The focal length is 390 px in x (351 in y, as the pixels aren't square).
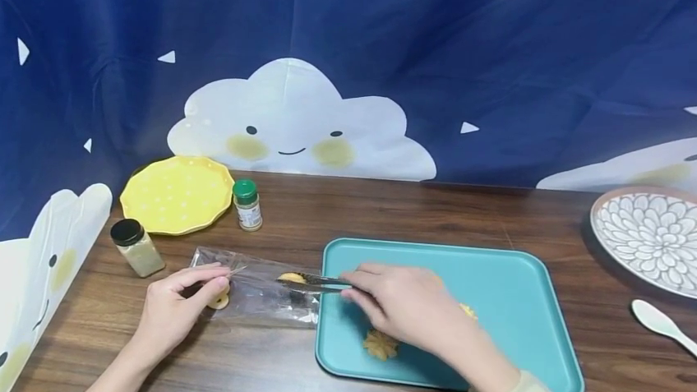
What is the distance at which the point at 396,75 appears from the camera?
539 mm

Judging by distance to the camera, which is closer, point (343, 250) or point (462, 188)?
point (343, 250)

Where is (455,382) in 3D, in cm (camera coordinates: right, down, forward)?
(12.2, 24.2, 47.8)

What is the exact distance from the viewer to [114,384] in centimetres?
38.9

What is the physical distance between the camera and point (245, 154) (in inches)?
27.06

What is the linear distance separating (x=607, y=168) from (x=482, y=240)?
25.1 cm

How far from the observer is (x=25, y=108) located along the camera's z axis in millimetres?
343

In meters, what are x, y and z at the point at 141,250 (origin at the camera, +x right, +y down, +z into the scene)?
(-0.291, 0.085, 0.509)

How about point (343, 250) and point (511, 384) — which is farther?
point (343, 250)

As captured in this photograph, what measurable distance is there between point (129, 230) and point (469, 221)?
1.699 ft

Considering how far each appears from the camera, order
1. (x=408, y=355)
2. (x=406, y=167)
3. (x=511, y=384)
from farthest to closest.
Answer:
(x=406, y=167) > (x=408, y=355) > (x=511, y=384)

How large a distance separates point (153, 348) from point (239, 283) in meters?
0.162

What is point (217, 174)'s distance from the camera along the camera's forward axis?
68.0cm

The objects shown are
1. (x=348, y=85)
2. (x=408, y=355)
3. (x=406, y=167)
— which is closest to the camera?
(x=408, y=355)

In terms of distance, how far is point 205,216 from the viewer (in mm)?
619

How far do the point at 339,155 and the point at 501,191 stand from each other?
0.937 ft

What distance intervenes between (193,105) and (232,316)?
373 millimetres

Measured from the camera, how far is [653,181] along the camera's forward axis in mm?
711

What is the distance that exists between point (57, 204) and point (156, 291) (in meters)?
0.174

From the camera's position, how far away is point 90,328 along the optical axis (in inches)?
19.23

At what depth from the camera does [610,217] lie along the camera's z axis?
2.247 feet

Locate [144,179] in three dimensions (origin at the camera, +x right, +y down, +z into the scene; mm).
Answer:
(-369, -35, 664)

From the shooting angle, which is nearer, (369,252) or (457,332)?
(457,332)
